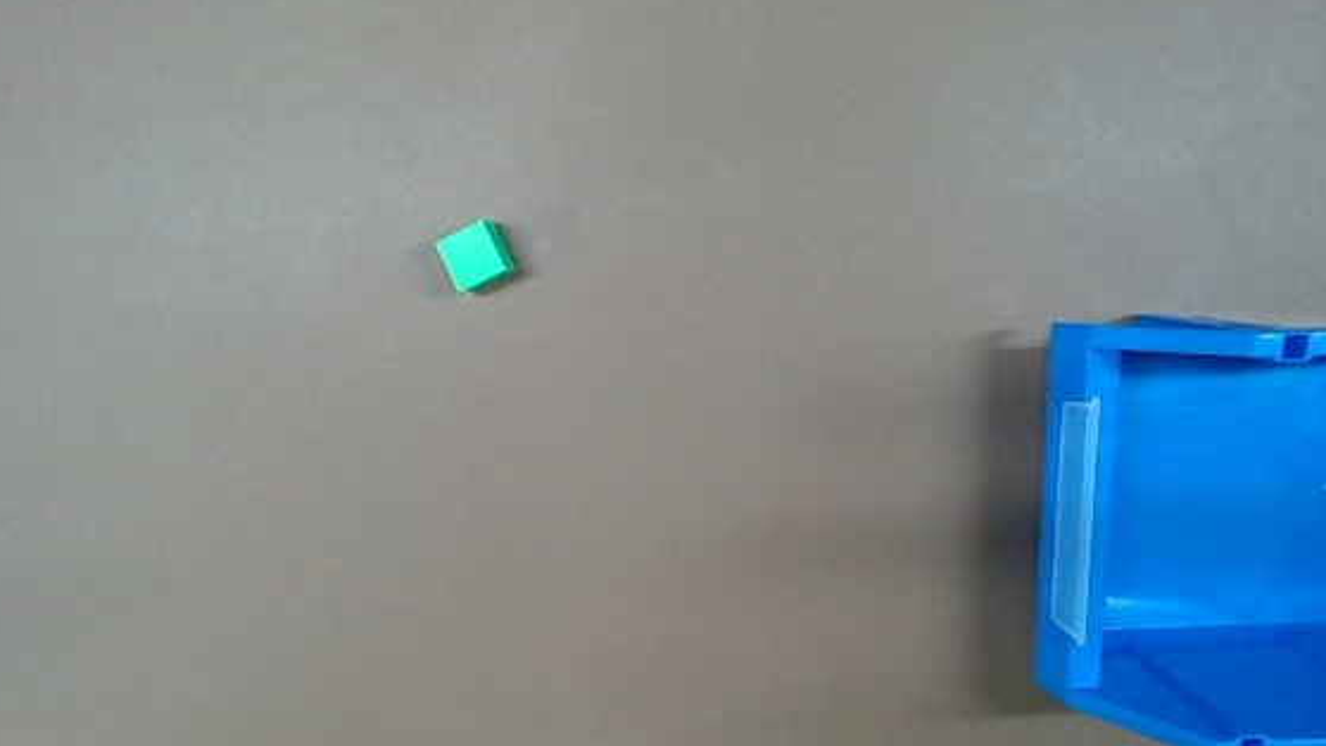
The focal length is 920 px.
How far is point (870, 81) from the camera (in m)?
0.576
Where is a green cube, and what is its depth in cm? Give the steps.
Position in the image: (474, 255)
Edges: (447, 269), (505, 242)
Apparent span = sqrt((505 - 447)^2 + (269 - 242)^2) = 64 px
True span ≈ 4.1 cm
Depth = focal length * true span / apparent span = 920 * 4.1 / 64 = 58.9 cm
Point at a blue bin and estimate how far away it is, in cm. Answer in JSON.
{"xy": [1225, 571], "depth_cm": 63.2}
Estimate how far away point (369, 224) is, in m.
0.605
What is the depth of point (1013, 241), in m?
0.594
